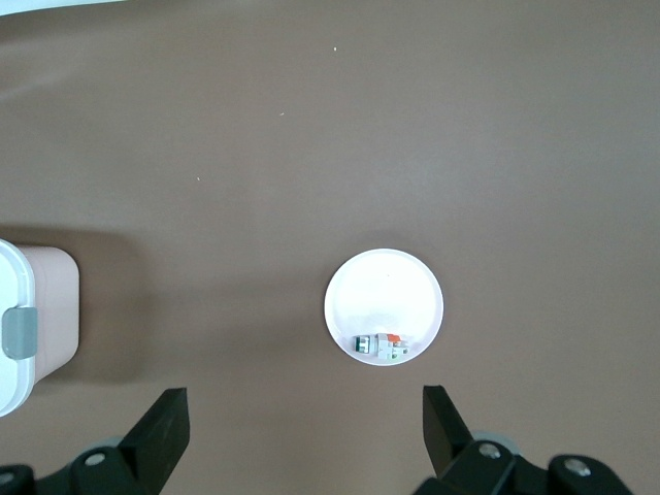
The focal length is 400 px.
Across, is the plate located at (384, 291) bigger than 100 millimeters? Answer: yes
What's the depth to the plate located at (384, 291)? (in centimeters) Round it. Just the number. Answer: 63
